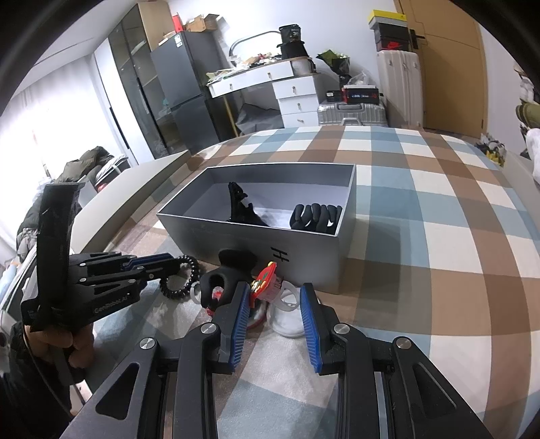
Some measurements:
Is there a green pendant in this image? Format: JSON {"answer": false}
Does the photo show a grey fridge? Format: JSON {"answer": true}
Tell me: the spot at pixel (179, 164) or the spot at pixel (451, 284), which is nearer the camera? Format: JSON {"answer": "spot at pixel (451, 284)"}
Where in the image can you see a white upright suitcase? Format: JSON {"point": [399, 88]}
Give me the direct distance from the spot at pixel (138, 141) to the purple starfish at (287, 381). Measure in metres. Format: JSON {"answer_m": null}
Where in the image do you see a white desk, and how far from the camera (in metres)? Format: JSON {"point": [287, 88], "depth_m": 1.347}
Find a silver suitcase and give the pixel. Format: JSON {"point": [351, 112]}
